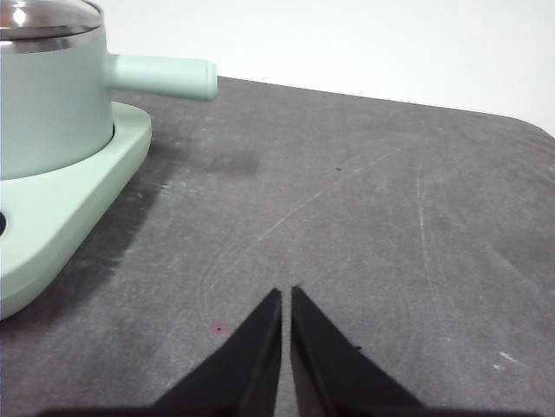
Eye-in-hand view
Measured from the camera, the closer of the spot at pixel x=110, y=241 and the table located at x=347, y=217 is the spot at pixel x=110, y=241.
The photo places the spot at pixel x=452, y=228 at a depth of 38.5 centimeters.
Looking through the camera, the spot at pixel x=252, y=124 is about 53.2 centimeters away.
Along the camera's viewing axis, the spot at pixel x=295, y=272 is 30.5 centimeters out.
